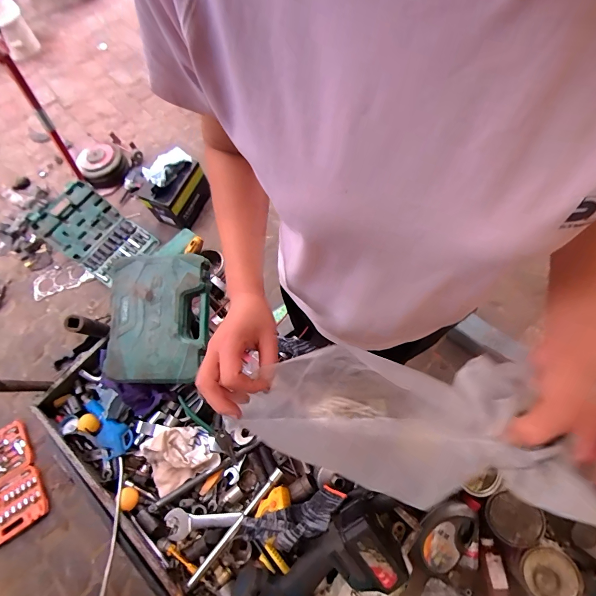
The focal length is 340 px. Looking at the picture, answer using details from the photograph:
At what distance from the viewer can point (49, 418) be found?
2.161 ft

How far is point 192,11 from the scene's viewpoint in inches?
7.61

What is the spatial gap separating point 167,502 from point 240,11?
708 millimetres

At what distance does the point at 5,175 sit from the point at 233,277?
81.95 inches

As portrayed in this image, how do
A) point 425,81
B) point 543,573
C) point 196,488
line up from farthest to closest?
1. point 543,573
2. point 196,488
3. point 425,81

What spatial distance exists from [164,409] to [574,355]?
26.02 inches

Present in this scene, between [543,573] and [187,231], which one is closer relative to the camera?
[543,573]

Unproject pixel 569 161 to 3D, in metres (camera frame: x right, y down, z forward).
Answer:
(0.146, -0.073, 0.180)

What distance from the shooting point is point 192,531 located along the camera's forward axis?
0.60 metres

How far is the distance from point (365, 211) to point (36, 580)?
1.62m

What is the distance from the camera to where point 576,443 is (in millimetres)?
249

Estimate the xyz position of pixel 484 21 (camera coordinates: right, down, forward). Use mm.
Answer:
(80, -119, 144)

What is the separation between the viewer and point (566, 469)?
24.7cm

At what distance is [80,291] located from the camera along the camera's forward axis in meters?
1.51

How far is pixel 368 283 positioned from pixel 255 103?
179 millimetres

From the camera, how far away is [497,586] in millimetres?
1026

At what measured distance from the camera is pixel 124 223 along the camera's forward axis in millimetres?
1656

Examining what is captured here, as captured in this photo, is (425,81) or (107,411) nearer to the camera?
(425,81)

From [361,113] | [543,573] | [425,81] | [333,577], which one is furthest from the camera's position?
[543,573]

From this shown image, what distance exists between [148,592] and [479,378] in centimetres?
136.0

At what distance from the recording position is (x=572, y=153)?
0.18m

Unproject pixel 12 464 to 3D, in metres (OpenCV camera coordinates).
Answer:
(-1.025, 0.596, 1.203)

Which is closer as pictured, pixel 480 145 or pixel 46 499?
pixel 480 145
